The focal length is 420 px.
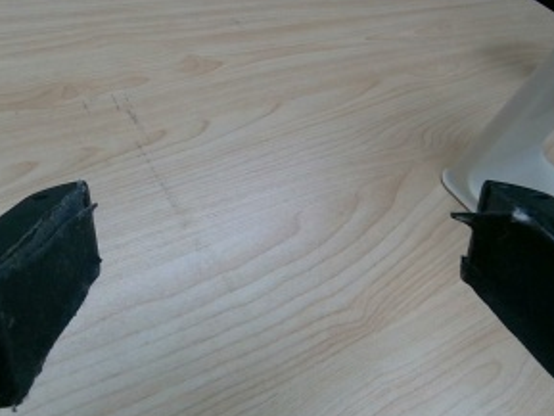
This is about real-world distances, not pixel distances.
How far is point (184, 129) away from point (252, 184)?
0.06 m

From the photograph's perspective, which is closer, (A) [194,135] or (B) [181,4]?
(A) [194,135]

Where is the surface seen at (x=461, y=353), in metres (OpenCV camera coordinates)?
(0.101, 0.081, 0.235)

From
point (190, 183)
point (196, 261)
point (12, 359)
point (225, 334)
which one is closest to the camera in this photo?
point (12, 359)

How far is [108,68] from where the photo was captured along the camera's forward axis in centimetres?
30.8

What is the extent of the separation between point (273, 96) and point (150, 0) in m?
0.16

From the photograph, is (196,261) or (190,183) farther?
(190,183)

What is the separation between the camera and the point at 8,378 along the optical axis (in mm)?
63

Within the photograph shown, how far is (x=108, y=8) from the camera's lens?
0.36m

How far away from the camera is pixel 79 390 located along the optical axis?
0.17m

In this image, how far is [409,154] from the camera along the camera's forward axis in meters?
0.33

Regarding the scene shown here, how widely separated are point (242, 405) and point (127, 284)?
82 millimetres

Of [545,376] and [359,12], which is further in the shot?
[359,12]

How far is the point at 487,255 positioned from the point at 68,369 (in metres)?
0.17

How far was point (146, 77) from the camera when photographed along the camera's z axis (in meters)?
0.31

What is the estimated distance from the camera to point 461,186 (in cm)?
30.9

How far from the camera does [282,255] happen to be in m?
0.24

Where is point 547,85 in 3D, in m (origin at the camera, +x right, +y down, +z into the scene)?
(0.156, -0.071, 0.250)

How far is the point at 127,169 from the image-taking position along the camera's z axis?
0.25 m

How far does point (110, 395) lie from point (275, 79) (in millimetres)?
268

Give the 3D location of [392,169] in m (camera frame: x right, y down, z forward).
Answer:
(0.085, -0.029, 0.317)

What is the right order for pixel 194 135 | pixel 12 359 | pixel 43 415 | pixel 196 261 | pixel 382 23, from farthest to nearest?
pixel 382 23 → pixel 194 135 → pixel 196 261 → pixel 43 415 → pixel 12 359

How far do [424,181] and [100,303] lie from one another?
239 mm
